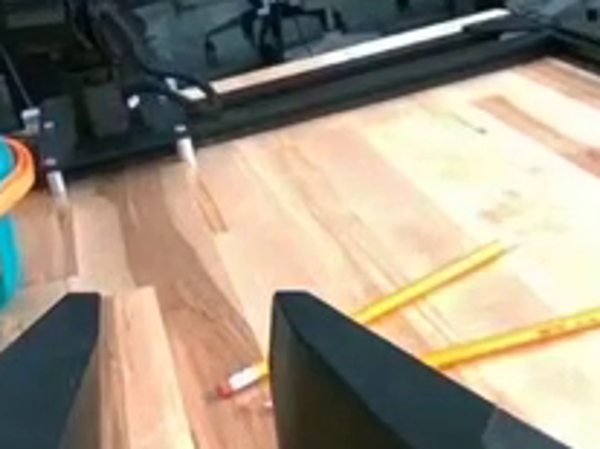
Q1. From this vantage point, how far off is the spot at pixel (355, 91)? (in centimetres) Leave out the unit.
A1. 79.9

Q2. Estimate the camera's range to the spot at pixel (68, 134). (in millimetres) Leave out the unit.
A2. 765

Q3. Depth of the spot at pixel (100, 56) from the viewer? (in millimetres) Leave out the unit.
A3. 734

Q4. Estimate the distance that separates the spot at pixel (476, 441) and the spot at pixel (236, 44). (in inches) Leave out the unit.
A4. 135.8

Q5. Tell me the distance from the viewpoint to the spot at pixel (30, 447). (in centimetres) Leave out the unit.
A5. 6.6

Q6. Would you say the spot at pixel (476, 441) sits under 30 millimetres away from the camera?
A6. No.

